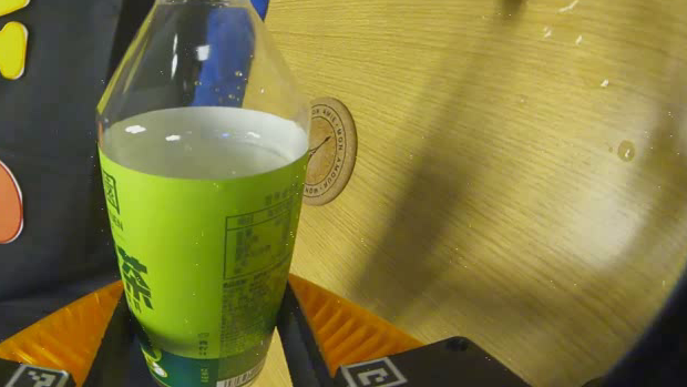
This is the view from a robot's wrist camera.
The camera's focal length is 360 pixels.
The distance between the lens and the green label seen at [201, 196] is 2.9 in.
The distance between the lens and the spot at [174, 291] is 3.4 in.
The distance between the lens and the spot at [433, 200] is 8.2 in.
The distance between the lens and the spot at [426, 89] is 8.3 in.
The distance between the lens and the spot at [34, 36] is 12.9 in.
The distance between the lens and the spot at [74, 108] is 17.0 in.
